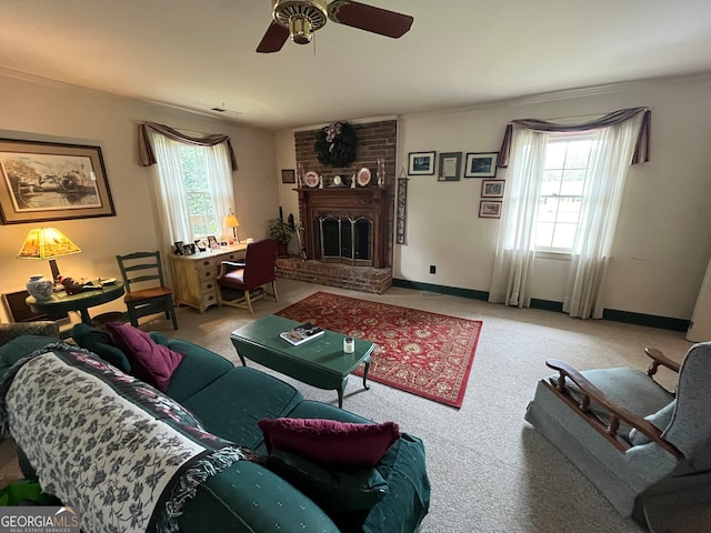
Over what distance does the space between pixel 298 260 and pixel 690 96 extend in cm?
492

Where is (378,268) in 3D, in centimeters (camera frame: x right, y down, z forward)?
(36, 3, 441)

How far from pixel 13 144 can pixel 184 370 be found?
8.69 feet

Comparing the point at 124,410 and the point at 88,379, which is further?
the point at 88,379

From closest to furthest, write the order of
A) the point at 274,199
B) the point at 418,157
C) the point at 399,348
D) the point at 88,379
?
the point at 88,379 → the point at 399,348 → the point at 418,157 → the point at 274,199

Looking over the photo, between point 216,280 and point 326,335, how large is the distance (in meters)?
2.19

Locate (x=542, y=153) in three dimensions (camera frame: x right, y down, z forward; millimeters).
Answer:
(2103, -1267, 3139)

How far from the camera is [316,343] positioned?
199cm

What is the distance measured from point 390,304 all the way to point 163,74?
3.29 metres

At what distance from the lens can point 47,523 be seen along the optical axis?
0.84 metres

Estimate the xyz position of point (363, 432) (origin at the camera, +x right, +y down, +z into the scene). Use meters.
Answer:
(0.02, 0.49, 0.83)

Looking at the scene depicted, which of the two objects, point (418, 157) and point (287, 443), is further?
point (418, 157)

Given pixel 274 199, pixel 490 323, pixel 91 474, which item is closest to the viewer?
pixel 91 474

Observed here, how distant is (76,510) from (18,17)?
2.49 meters

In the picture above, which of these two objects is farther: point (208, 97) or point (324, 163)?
point (324, 163)

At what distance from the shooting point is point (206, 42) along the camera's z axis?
189 cm

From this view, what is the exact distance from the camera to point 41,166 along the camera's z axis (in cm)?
255

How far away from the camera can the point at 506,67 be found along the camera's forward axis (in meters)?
2.31

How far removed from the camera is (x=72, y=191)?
9.03 ft

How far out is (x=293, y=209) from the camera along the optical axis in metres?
5.14

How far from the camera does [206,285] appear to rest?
3.48 metres

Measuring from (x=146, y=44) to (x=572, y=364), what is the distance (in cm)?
411

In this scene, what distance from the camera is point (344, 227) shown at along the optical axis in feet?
15.1
